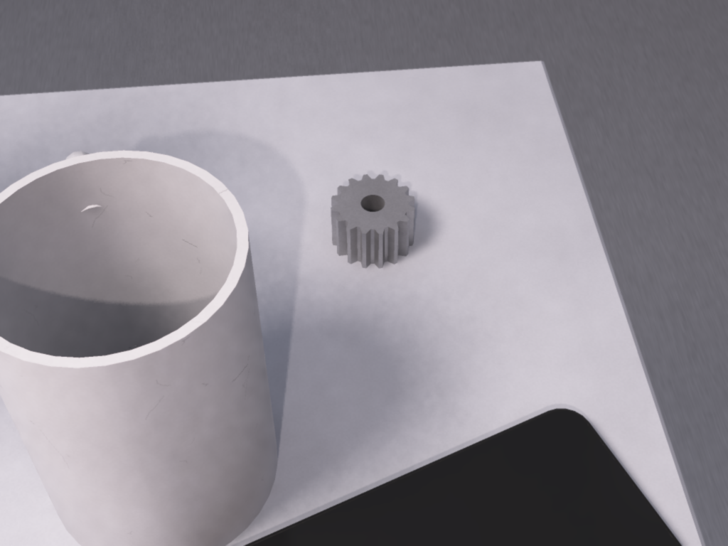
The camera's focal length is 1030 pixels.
**Determine whether the point at x=163, y=205 is located at a distance greater than 20cm from the camera. Write 1 for yes and 0 for no.**
1

**The gear near x=372, y=220 farther than the mug near x=158, y=404 by?**
About 13.7cm

**What's the camera depth reading for the point at x=500, y=274?**
About 41.1cm

**Looking at this photo, what's the depth of the point at x=136, y=337?**
About 35.8cm

